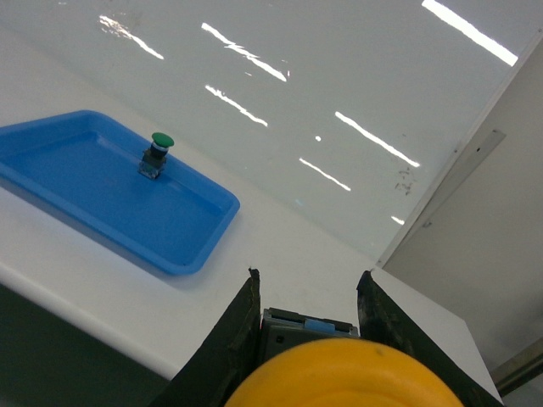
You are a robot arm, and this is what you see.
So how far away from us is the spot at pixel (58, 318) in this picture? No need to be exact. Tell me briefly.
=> Estimated at 0.35 m.
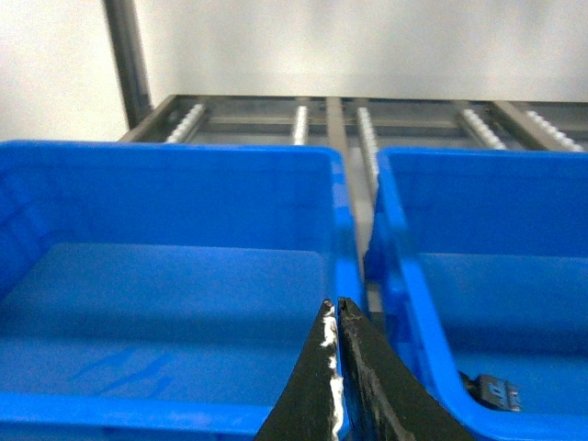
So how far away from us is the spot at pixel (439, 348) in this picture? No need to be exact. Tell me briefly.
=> Estimated at 0.22 m.
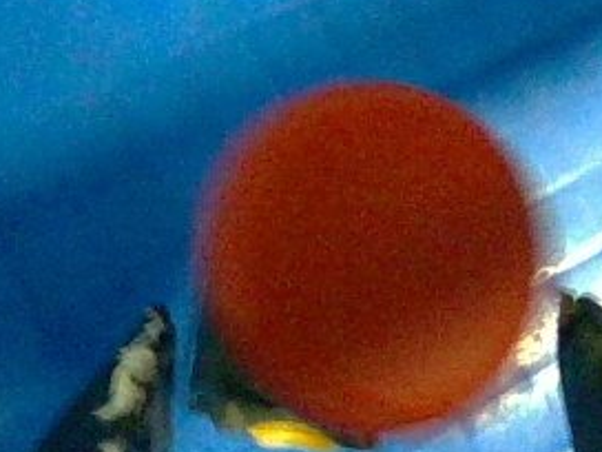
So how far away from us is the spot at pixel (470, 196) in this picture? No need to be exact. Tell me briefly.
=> Estimated at 0.09 m.
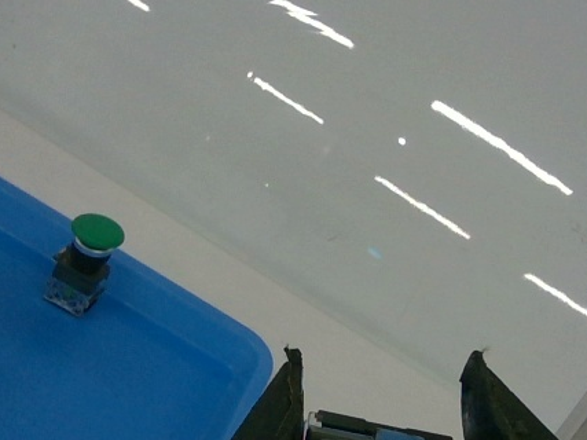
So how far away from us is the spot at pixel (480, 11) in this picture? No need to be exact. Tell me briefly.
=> Estimated at 0.58 m.
